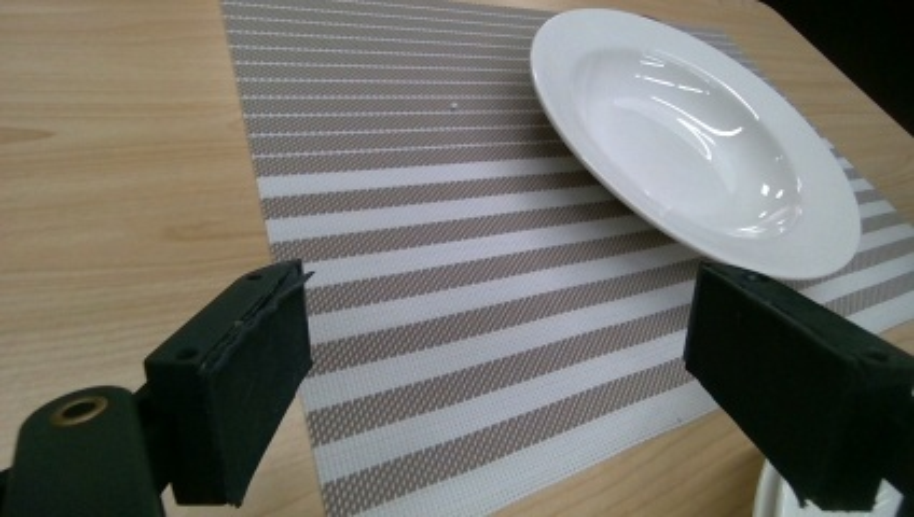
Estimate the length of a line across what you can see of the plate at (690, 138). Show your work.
True span ≈ 20.4 cm
Edge pixels: (540, 32), (852, 255)
Span in pixels = √((852 - 540)² + (255 - 32)²) = 384 px
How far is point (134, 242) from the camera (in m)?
0.166
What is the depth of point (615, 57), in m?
0.304
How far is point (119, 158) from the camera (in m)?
0.181
